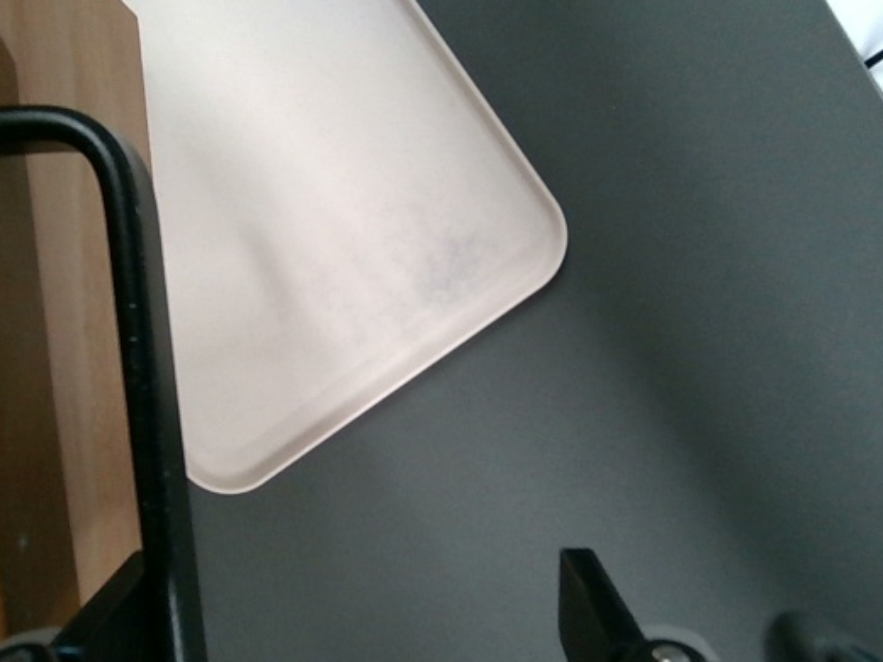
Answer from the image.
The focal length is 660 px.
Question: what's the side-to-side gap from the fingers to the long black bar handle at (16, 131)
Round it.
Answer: From here, 0.07 m left.

